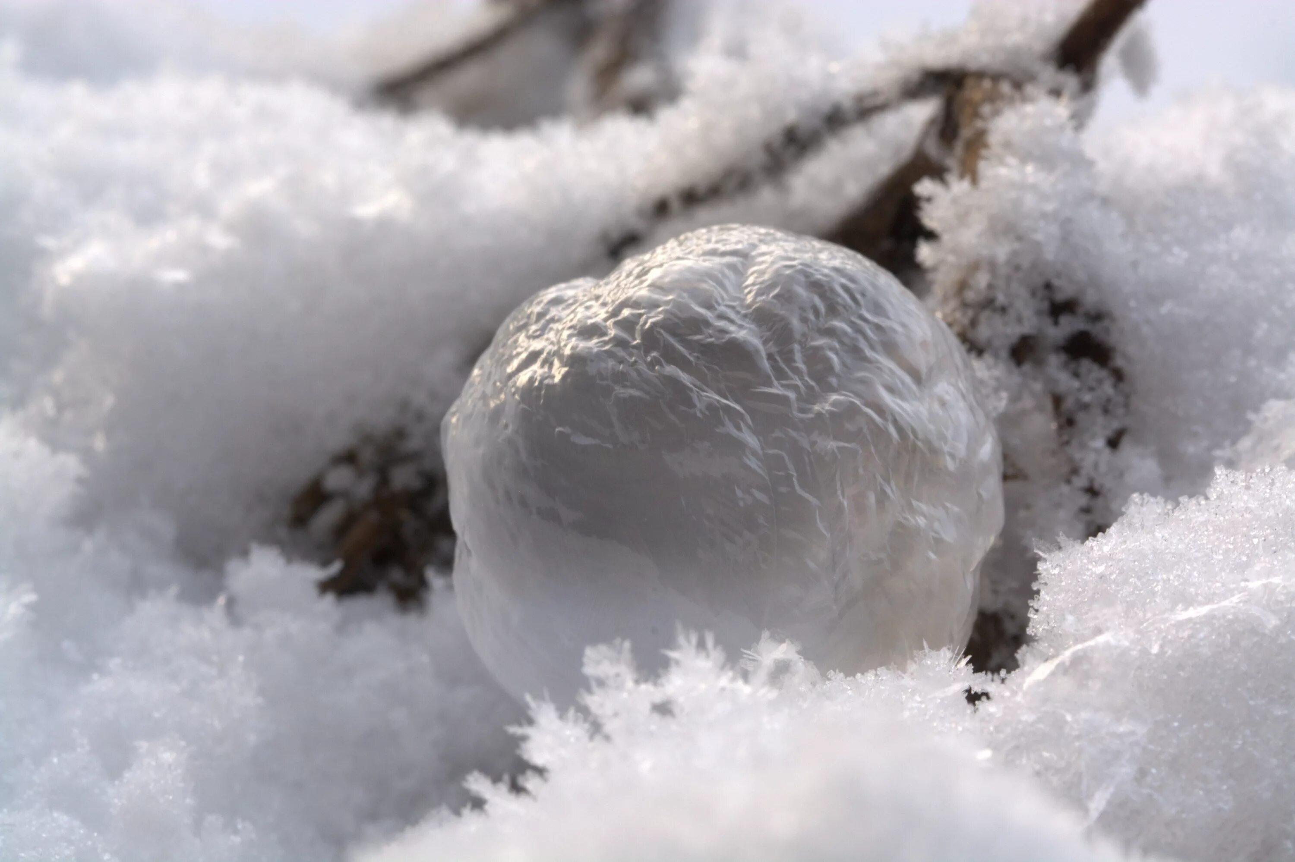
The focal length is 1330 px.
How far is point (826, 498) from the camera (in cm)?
8.1
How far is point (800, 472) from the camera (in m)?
0.081
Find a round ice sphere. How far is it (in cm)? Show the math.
Location: (721, 466)
Endpoints: (450, 493), (993, 435)
Size in pixels = √((993 - 450)² + (493 - 435)²) = 546 px
Real size ≈ 3.4 cm
Distance = focal length × real size / size in pixels = 1330 × 3.4 / 546 = 8.3 cm
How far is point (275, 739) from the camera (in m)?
0.099
